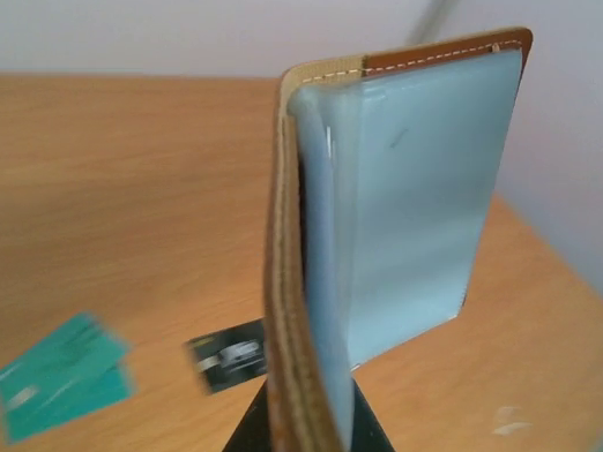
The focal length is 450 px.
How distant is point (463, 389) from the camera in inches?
18.78

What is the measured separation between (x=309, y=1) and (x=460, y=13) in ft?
1.05

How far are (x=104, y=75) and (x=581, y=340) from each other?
0.75 m

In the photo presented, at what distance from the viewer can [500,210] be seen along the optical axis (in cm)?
78.4

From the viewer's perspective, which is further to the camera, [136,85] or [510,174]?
[510,174]

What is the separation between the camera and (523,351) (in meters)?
0.56

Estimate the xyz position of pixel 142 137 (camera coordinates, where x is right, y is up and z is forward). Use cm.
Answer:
(-19.4, 10.8, 55.8)

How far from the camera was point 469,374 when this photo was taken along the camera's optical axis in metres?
0.49

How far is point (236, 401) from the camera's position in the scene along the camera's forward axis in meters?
0.38

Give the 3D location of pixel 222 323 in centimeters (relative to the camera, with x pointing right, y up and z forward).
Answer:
(-7.4, -9.2, 42.1)

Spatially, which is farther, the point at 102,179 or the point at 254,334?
the point at 102,179

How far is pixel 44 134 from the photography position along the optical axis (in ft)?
1.64

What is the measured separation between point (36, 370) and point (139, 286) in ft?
0.36

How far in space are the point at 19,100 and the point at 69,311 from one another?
290 mm

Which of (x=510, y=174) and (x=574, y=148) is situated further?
(x=510, y=174)

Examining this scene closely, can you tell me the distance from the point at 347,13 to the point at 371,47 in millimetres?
116

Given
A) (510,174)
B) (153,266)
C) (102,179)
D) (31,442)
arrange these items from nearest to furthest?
(31,442)
(153,266)
(102,179)
(510,174)

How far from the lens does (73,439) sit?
1.023 ft

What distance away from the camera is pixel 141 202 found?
1.597 feet

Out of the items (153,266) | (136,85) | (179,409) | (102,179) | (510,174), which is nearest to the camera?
(179,409)

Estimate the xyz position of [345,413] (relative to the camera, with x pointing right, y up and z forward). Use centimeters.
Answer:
(0.7, -3.0, 7.2)

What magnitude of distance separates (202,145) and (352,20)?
406 millimetres

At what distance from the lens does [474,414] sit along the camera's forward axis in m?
0.46
